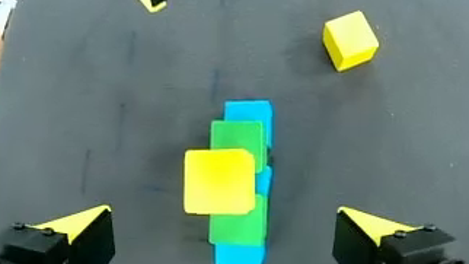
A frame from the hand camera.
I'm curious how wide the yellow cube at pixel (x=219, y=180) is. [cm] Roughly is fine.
3 centimeters
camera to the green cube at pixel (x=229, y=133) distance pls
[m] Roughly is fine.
0.18 meters
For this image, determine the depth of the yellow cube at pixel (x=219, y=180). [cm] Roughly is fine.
14 centimeters
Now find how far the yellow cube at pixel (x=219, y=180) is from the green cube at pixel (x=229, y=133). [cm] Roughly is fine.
4 centimeters
